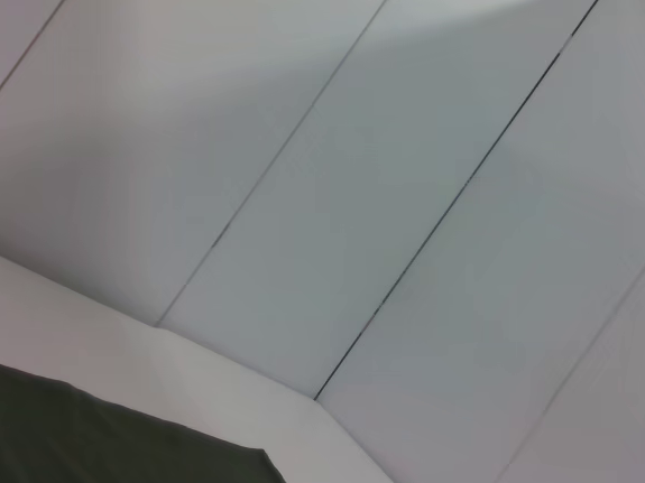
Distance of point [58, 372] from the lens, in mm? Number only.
689
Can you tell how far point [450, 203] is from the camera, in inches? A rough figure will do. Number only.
53
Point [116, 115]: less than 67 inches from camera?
Yes
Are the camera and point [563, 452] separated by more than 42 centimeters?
Yes
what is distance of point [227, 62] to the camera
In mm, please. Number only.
1000
